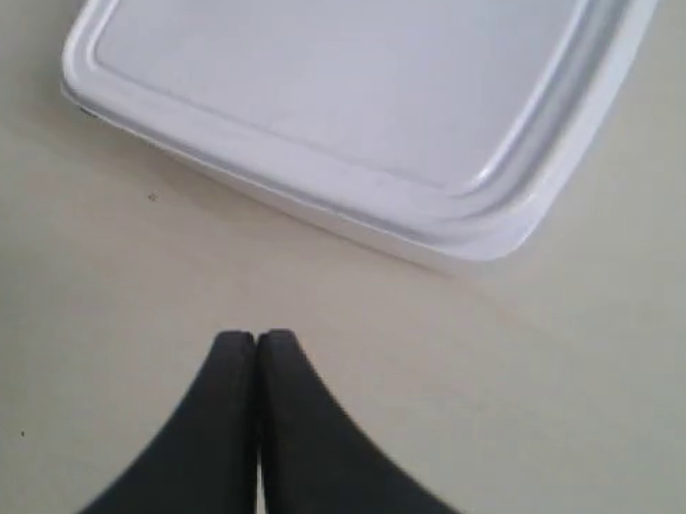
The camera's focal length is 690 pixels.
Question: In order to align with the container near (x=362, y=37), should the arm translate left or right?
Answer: right

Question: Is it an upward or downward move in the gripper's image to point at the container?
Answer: up

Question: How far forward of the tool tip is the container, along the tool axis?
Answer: 0.187 m

